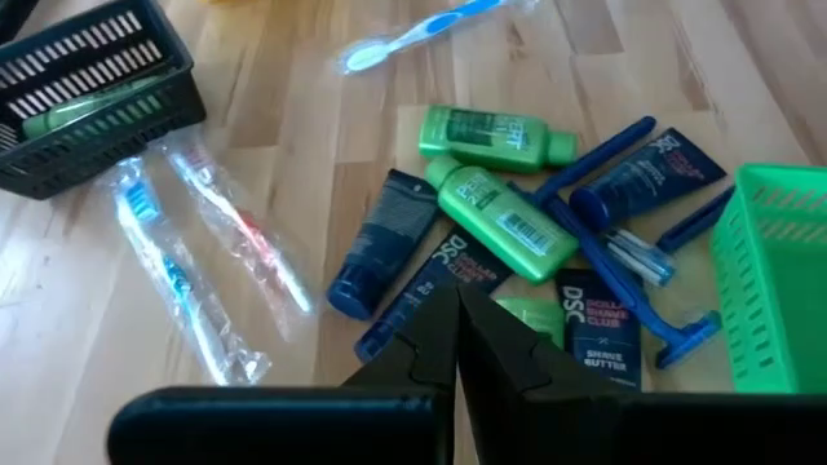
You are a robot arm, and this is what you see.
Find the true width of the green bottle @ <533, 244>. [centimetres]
Approximately 3.5 cm.
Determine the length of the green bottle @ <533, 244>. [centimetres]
I'd put the green bottle @ <533, 244> at 9.8 cm.
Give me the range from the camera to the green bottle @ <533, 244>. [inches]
The camera is 8.7 in from the green bottle @ <533, 244>.
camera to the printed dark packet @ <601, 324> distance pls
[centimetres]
It's 20.9 cm away.
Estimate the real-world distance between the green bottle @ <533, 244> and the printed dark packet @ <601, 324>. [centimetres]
Close to 5.2 cm.
